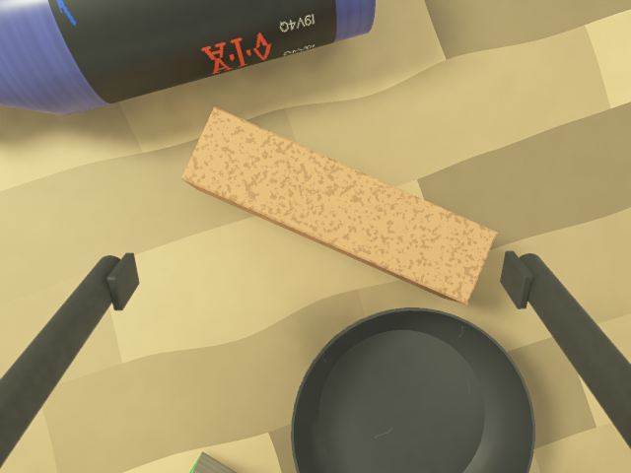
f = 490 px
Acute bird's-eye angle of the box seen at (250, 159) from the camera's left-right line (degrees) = 24
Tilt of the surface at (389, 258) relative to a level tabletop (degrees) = 0
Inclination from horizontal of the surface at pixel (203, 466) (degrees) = 90
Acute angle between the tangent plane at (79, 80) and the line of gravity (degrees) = 28
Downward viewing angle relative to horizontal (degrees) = 87
